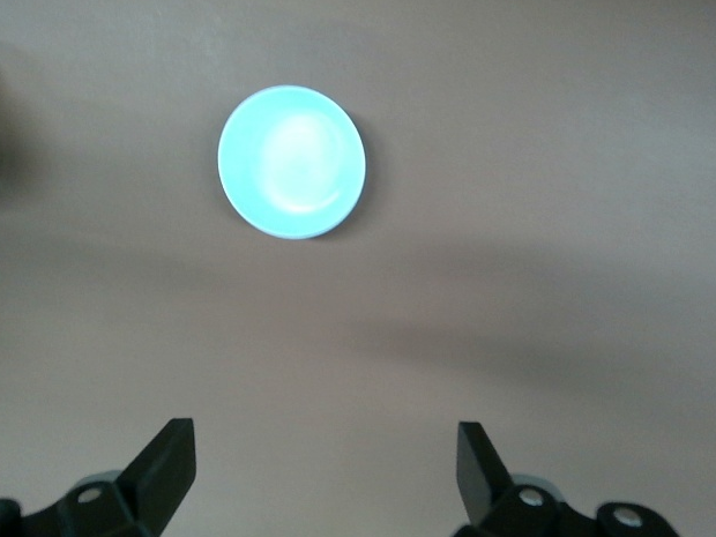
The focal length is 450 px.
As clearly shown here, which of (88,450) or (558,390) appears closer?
(558,390)

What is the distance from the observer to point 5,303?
1.483 feet

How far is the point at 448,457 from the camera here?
473 millimetres

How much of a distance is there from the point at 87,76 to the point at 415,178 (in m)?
0.30

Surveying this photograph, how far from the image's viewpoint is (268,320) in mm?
443

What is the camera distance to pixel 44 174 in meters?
0.42

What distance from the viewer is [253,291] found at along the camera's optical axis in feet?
1.43

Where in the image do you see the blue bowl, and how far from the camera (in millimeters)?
(291, 162), 398 millimeters

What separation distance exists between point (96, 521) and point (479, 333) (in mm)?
381

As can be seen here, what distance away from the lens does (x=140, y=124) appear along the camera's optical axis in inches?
15.75

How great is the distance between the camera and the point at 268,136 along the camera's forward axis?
0.39m

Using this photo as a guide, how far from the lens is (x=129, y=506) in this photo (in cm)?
11.1

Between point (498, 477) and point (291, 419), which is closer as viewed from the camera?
point (498, 477)

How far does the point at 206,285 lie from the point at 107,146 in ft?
0.51

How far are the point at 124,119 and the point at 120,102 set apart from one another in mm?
15

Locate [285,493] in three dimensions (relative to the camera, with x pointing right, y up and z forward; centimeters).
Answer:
(-8.0, -25.1, 49.5)

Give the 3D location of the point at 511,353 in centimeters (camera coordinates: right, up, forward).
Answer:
(15.1, -8.4, 43.9)

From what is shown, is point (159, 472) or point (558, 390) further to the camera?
point (558, 390)
